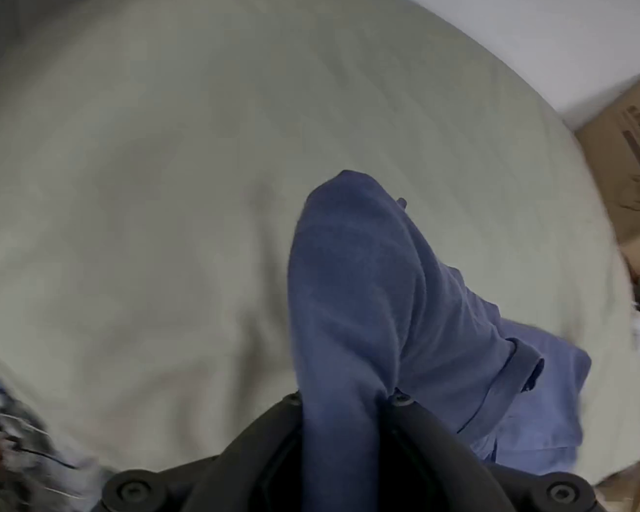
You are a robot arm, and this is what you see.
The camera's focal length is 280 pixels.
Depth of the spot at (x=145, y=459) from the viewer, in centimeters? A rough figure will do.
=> Approximately 11 cm.
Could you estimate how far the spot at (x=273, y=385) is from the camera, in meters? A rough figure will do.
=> Approximately 0.15 m.
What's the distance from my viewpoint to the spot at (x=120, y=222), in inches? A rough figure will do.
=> Approximately 6 in.
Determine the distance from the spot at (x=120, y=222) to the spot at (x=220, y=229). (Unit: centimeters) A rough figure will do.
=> Approximately 7 cm.
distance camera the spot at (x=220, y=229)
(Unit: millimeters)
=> Approximately 168 mm.
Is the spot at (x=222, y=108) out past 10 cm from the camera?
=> Yes.
